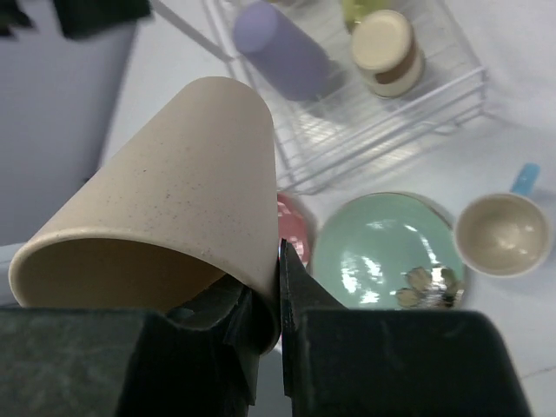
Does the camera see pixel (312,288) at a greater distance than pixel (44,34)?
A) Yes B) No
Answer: B
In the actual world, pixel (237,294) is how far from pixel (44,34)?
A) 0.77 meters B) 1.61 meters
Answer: A
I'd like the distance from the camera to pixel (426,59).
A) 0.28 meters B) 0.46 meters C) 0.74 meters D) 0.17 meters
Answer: B
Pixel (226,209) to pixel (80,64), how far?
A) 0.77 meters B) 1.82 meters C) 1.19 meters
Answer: A
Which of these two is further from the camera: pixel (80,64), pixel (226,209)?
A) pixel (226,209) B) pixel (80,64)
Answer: B
